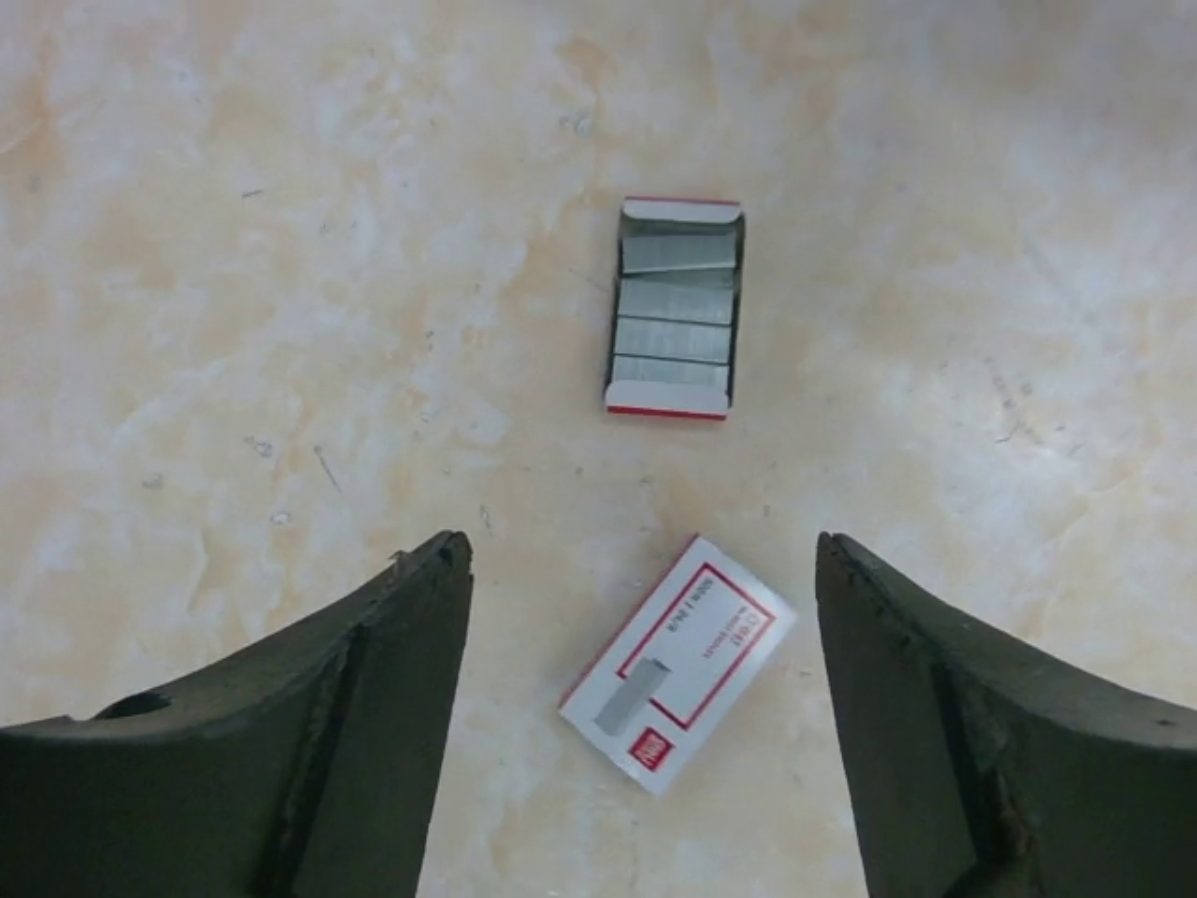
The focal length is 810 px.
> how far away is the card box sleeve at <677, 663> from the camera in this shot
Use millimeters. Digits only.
246
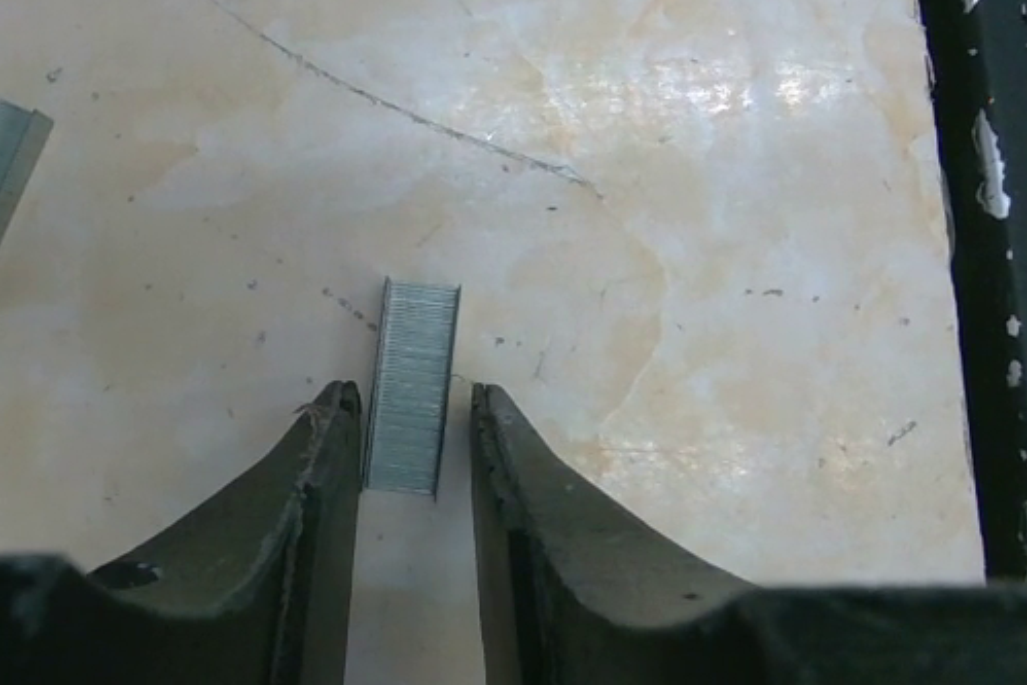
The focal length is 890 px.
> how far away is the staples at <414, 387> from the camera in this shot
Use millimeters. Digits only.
153
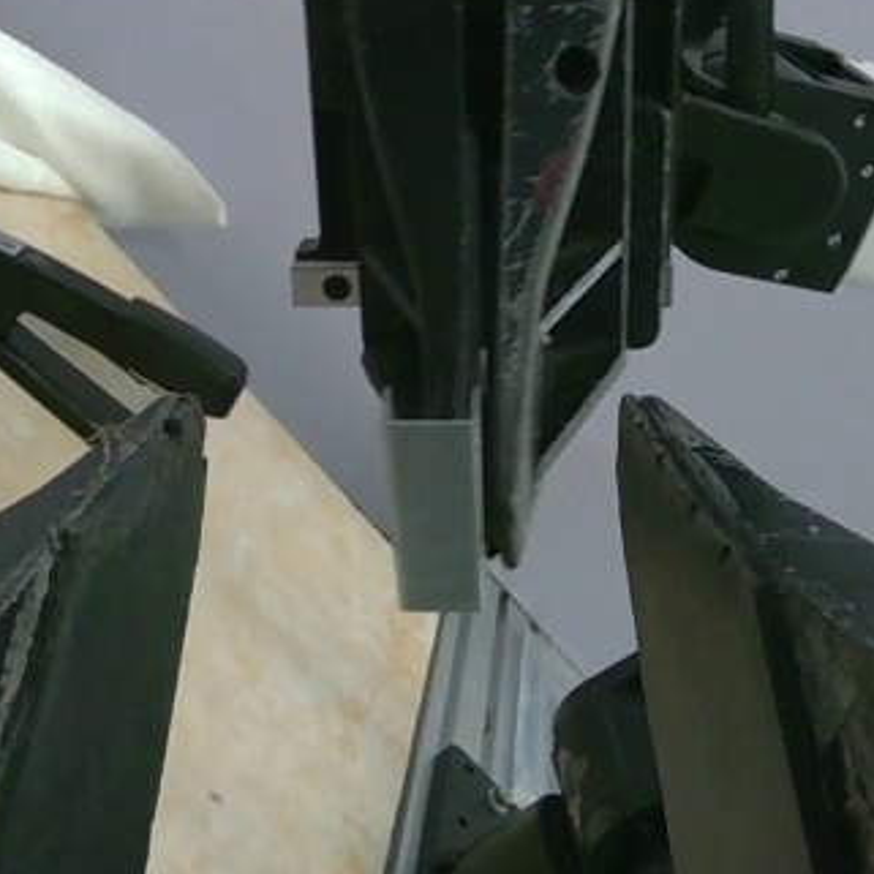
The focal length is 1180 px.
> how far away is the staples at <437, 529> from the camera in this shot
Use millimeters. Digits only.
169
